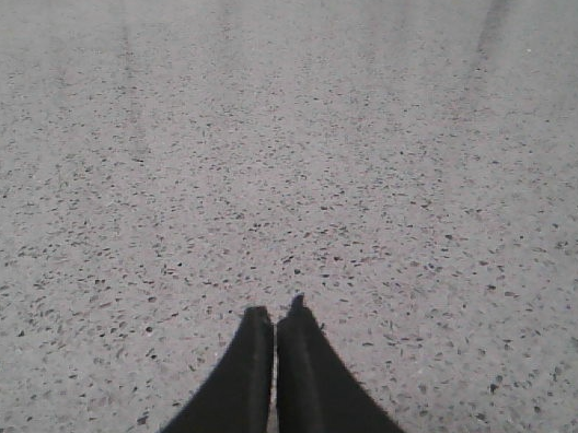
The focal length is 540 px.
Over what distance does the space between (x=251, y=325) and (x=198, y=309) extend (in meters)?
0.090

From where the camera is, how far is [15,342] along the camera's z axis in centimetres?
17.5

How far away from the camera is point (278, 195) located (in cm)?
24.7

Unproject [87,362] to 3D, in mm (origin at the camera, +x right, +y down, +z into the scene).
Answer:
(-63, 45, 169)

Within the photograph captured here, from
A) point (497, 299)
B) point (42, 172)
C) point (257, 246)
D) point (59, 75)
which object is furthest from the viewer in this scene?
point (59, 75)

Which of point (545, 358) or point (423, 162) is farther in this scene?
point (423, 162)

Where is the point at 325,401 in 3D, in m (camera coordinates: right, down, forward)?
(0.005, 0.026, 0.079)

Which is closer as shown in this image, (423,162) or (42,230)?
(42,230)

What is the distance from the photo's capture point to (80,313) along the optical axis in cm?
18.6

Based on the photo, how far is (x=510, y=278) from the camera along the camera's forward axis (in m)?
0.206

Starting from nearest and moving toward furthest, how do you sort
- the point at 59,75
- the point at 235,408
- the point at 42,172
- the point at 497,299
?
the point at 235,408
the point at 497,299
the point at 42,172
the point at 59,75

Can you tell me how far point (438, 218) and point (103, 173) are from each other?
15.7 centimetres

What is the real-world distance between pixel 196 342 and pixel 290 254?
54mm

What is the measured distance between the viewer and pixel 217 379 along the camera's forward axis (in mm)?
84

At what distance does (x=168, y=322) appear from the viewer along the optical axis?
18.3 cm

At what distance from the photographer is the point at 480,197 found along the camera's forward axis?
0.250m

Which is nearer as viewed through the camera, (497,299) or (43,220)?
(497,299)

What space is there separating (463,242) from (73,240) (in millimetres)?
158

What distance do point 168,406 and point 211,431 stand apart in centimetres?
9.5

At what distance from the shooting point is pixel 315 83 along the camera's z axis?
1.172 ft

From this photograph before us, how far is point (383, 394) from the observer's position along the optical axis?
0.164 metres

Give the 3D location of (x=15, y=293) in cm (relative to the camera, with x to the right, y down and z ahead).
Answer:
(-9.7, 2.7, 19.3)
